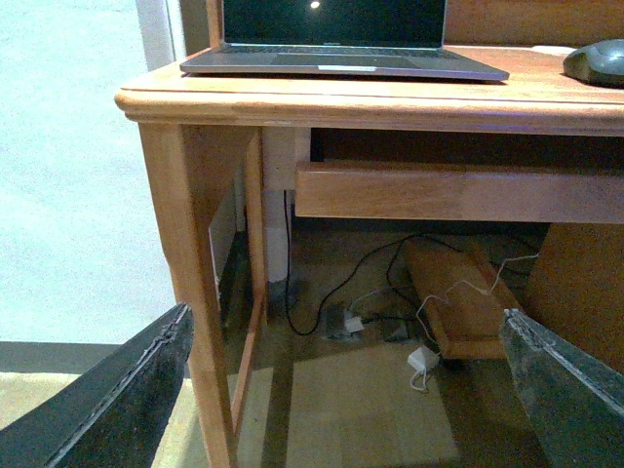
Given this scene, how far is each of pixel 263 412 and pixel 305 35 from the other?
0.780 m

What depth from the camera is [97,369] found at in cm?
7.4

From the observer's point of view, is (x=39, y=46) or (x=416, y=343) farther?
(x=416, y=343)

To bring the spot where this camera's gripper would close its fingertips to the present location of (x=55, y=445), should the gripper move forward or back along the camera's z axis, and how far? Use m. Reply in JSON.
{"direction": "back", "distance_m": 0.044}

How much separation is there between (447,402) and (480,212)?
74.2 centimetres

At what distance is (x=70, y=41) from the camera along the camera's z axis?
1.822ft

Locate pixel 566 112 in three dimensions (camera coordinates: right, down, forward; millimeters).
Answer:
(196, -98, 296)

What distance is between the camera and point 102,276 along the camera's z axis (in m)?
0.761

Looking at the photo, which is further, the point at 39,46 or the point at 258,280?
the point at 258,280

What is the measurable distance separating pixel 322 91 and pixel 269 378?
2.713 ft

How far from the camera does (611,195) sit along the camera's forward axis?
342 mm

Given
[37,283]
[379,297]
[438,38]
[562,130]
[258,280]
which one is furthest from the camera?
[379,297]

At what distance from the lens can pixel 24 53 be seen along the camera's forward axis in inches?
22.08

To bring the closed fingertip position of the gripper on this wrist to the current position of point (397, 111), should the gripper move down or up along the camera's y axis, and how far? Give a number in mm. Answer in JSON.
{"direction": "up", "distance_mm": 119}

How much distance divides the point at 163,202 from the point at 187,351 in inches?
11.11

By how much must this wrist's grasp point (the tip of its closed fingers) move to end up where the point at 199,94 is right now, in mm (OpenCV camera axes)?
(-94, -131, 192)

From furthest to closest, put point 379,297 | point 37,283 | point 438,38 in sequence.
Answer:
point 379,297 > point 37,283 > point 438,38

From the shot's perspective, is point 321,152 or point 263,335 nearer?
point 321,152

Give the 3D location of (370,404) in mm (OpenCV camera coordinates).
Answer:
(143, 395, 931)

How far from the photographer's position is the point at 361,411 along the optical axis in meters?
0.911

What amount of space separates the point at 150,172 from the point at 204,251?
0.103m

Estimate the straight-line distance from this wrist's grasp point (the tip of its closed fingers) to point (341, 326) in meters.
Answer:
1.082

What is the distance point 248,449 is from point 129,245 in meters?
0.491

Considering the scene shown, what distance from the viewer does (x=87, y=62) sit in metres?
0.570

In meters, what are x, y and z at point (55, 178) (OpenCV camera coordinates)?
(-0.438, -0.103, 0.659)

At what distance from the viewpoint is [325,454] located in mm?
817

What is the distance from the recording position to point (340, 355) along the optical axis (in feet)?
3.474
